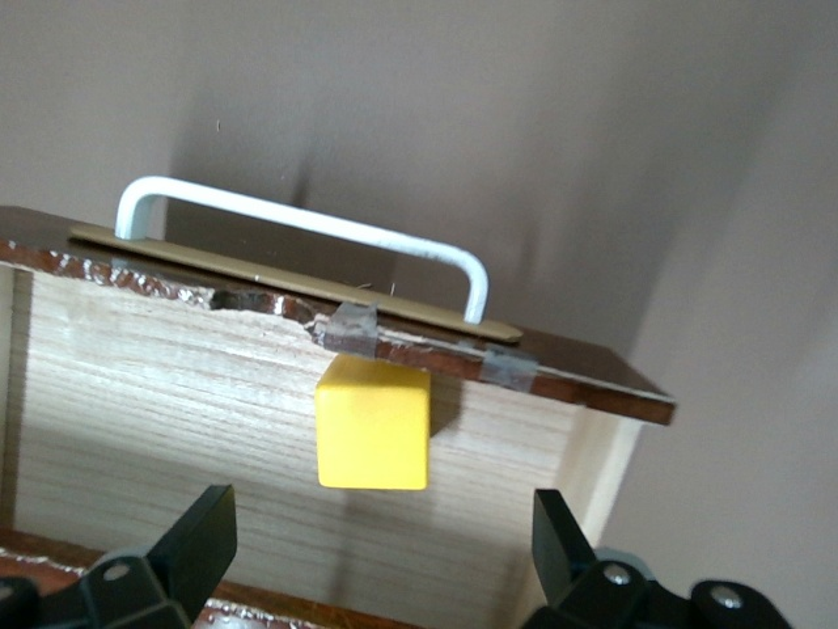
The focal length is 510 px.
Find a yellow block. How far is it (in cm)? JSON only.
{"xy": [371, 402], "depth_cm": 21.7}
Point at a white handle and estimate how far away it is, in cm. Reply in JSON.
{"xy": [138, 197], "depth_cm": 21.9}
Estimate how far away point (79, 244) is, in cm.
21.1
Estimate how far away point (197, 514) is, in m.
0.13
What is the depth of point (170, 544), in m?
0.12
